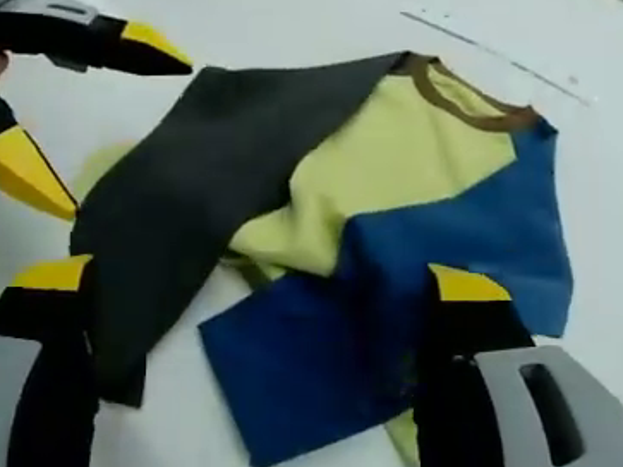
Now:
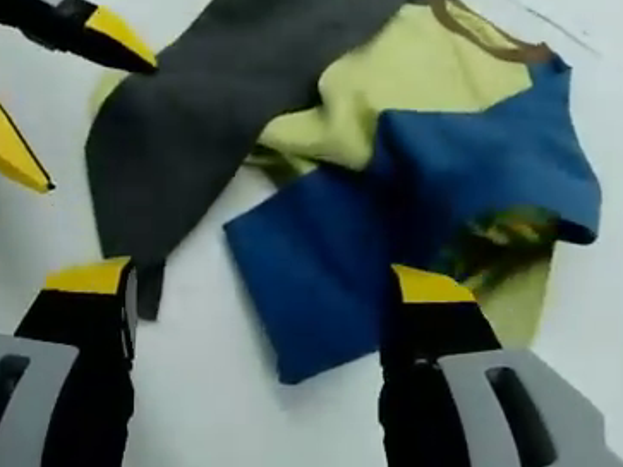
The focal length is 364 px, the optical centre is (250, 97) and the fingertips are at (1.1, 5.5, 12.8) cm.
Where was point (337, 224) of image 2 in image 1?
[306, 328]
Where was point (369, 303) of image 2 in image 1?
[336, 401]
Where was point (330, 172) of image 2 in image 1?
[298, 278]
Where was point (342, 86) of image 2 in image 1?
[312, 187]
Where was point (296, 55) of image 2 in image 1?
[271, 147]
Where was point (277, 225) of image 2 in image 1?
[250, 326]
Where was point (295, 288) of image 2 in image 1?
[266, 386]
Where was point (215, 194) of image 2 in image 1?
[191, 296]
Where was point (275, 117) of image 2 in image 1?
[247, 220]
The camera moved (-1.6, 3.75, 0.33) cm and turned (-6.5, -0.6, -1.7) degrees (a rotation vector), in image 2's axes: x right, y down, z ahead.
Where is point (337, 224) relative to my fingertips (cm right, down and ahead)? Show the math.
Match in image 1: (306, 328)
Lens distortion: too large to triangulate
Depth by eye: about 16.3 cm
Right of the camera: about 4.1 cm
Down from the camera: about 6.1 cm
From the fingertips = (right, down, depth) - fingertips = (4.1, 6.1, 16.3) - (1.1, 5.5, 12.8) = (3.0, 0.6, 3.5) cm
Between the fingers? no
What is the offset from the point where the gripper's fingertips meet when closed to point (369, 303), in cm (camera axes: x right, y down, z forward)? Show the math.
Match in image 1: (336, 401)
Lens distortion: large, but it mostly cancels out here
With the camera's turn undone = (336, 401) rotated by (6.5, 0.6, 1.7) degrees = (325, 339)
Disparity in x = 325 - 369 = -44 px
Pixels from centre = 325 - 250 = 75 px
Depth = (focal length * move right - pixels from centre * move ahead) / disparity = (364 * (-1.6) - 75 * 0.33) / (-44) = (-582.4 - 24.75) / (-44) = -607.15 / (-44) = 13.8 cm
Right of the camera: about 5.3 cm
Down from the camera: about 9.2 cm
From the fingertips = (right, down, depth) - fingertips = (5.3, 9.2, 13.8) - (1.1, 5.5, 12.8) = (4.2, 3.7, 1.0) cm
Between the fingers? no
